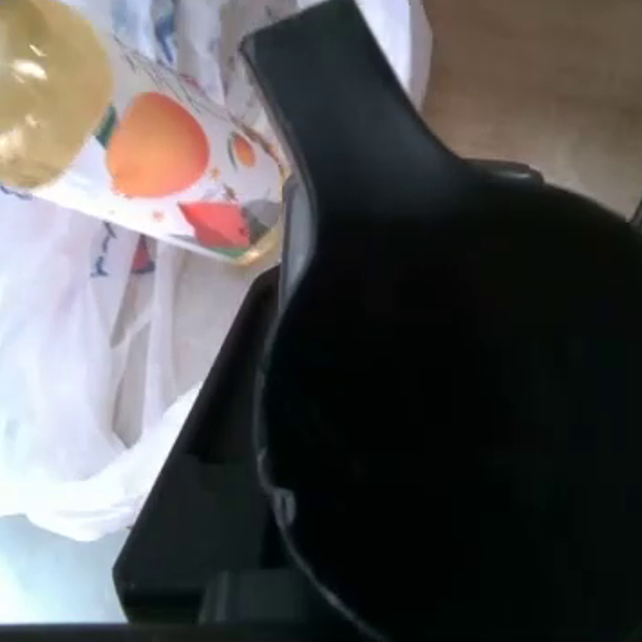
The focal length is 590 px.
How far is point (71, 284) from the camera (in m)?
0.30
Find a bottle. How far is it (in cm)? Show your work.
Position in the image: (96, 132)
Edges: (20, 186), (111, 39)
Size in pixels = √((111 - 20)² + (186 - 39)²) = 173 px
True size ≈ 5.8 cm
Distance = focal length × true size / size in pixels = 590 × 5.8 / 173 = 19.8 cm
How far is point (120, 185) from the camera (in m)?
0.21
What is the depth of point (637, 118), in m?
0.23
